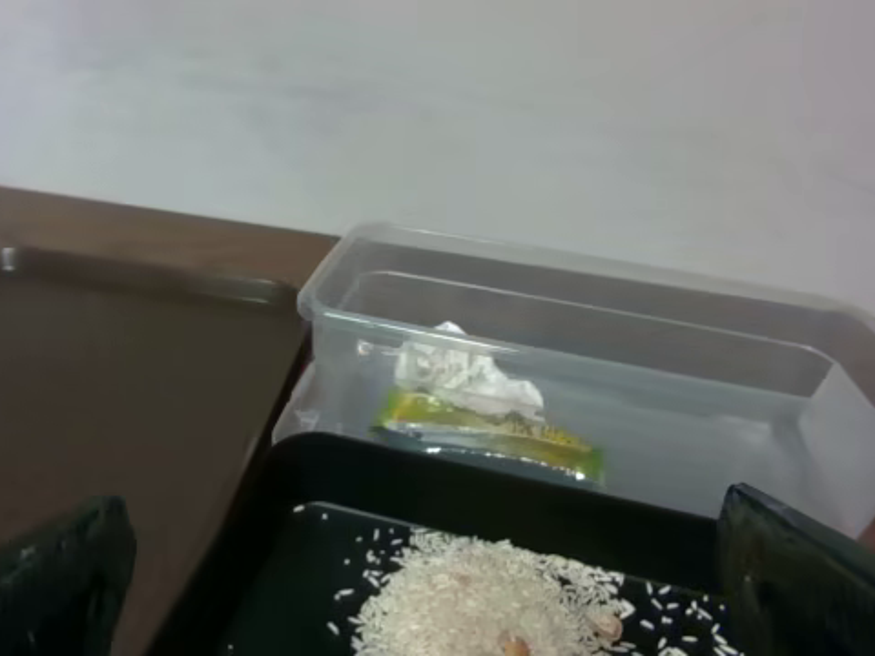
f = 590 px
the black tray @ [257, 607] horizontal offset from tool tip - Left by 68 millimetres.
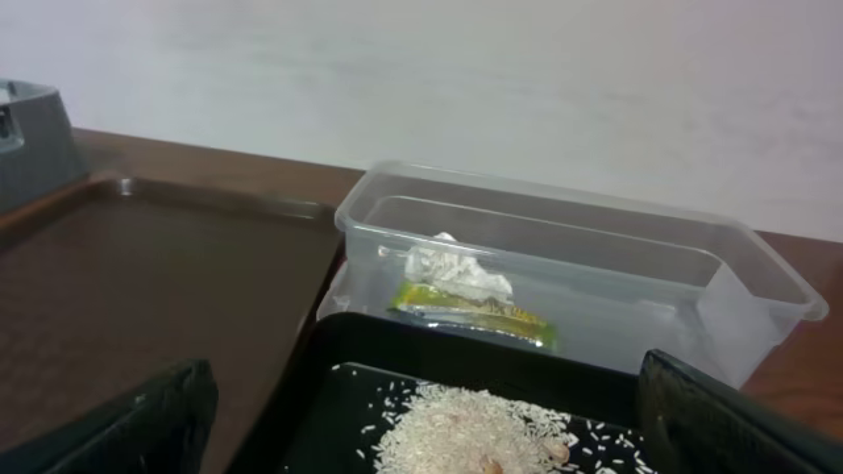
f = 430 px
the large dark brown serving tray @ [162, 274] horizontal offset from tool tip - Left by 229 millimetres.
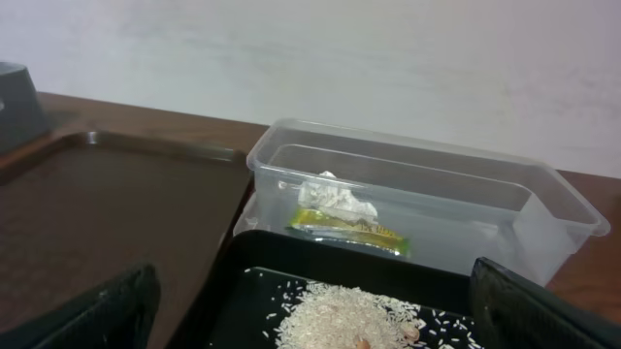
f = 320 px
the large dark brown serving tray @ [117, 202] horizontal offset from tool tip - Left by 231 millimetres.
